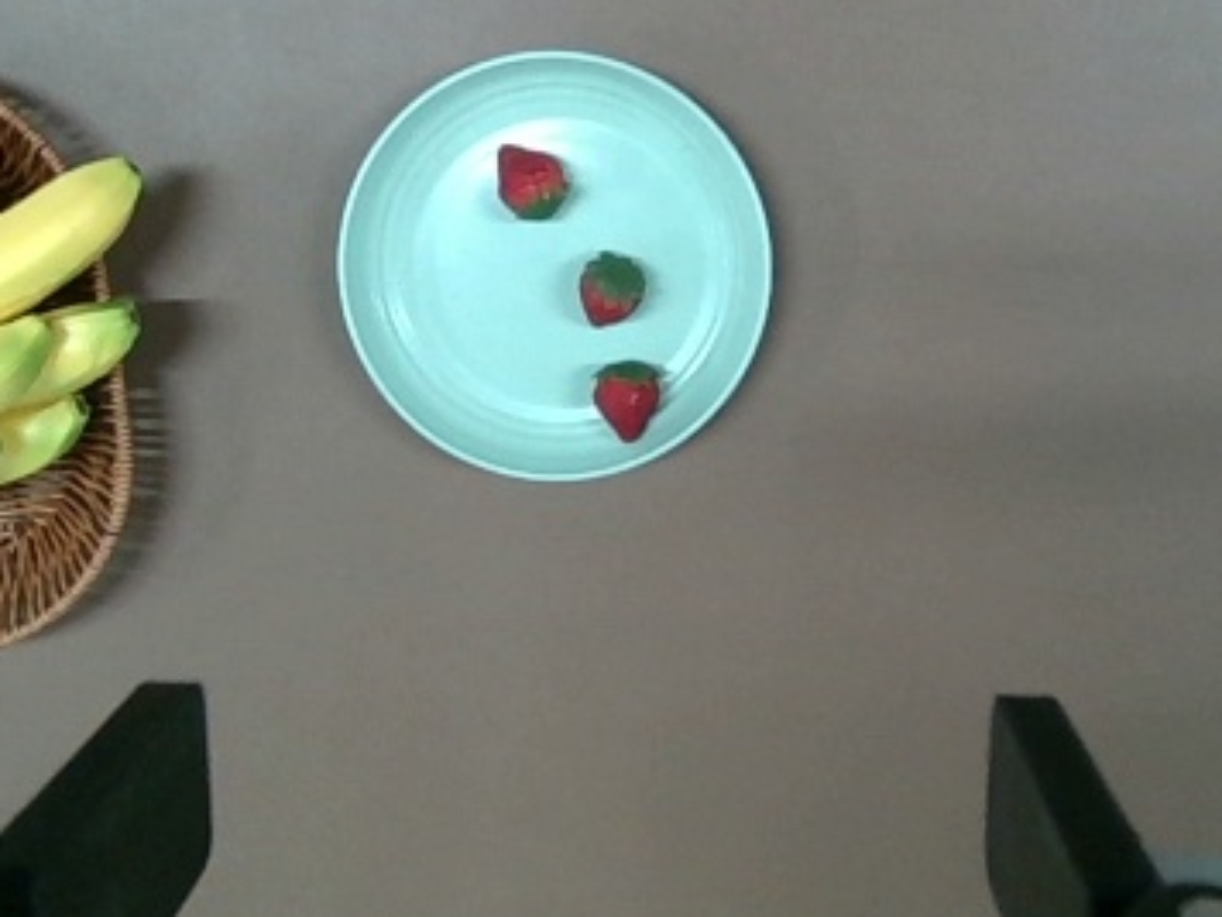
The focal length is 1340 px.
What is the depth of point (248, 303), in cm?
63.7
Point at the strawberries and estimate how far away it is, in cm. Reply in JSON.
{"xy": [533, 180], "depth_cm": 59.8}
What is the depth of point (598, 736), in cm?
66.4
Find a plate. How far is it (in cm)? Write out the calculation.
Location: (441, 307)
Opposite edges: (338, 266), (774, 266)
Size in the image = 774 - 338 = 436 px
Physical size ≈ 20.0 cm
Distance from the camera = focal length · physical size / size in the image = 1340 · 20.0 / 436 = 61.5 cm
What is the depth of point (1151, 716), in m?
0.66
